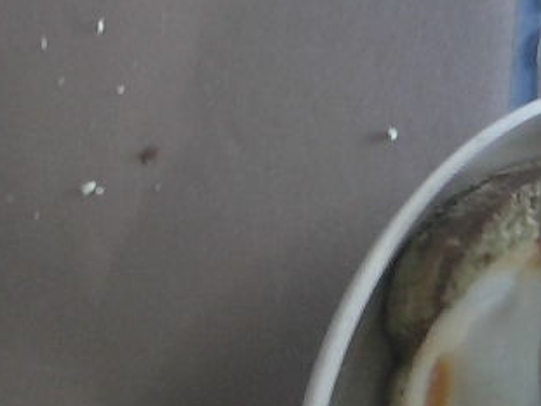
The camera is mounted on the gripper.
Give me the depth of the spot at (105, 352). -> 19.0 centimetres
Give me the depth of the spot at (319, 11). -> 21.4 centimetres
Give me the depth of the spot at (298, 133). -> 21.1 centimetres
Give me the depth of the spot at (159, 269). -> 19.5 centimetres
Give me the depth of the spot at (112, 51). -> 19.2 centimetres
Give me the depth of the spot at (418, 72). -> 22.6 centimetres
